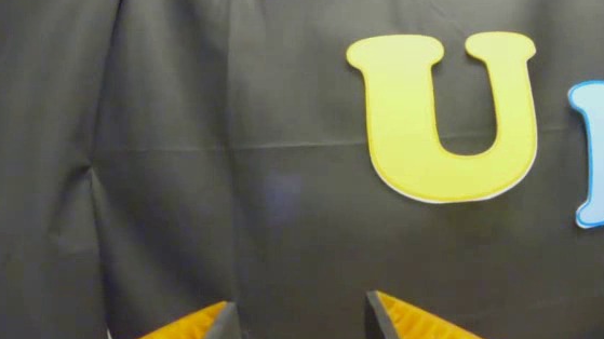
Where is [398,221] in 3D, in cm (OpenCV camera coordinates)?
(15.6, 9.9, 54.0)

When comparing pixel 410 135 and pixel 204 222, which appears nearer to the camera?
pixel 410 135

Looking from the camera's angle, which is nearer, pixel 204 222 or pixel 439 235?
pixel 439 235

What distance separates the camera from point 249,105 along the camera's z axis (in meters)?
0.593

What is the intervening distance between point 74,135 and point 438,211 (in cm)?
69.7

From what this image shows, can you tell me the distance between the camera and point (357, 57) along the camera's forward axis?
0.562 meters

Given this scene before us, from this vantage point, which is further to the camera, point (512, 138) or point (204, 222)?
point (204, 222)

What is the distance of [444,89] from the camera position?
1.753 ft

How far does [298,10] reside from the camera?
1.962 feet

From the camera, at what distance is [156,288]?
61.0 cm

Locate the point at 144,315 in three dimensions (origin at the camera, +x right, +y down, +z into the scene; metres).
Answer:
(-0.328, 0.360, 0.615)

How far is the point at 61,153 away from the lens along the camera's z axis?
55.2 cm

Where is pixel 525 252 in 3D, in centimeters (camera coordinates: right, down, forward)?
(39.0, 17.7, 50.0)

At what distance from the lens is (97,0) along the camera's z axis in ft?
1.971

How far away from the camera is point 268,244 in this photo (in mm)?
577

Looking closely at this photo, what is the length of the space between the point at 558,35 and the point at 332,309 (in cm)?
73.0

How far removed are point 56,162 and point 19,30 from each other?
30.7cm

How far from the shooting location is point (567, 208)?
0.485 m

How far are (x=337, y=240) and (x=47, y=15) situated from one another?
2.483 feet

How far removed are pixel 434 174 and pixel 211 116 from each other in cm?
40.6

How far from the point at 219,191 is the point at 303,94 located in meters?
0.242
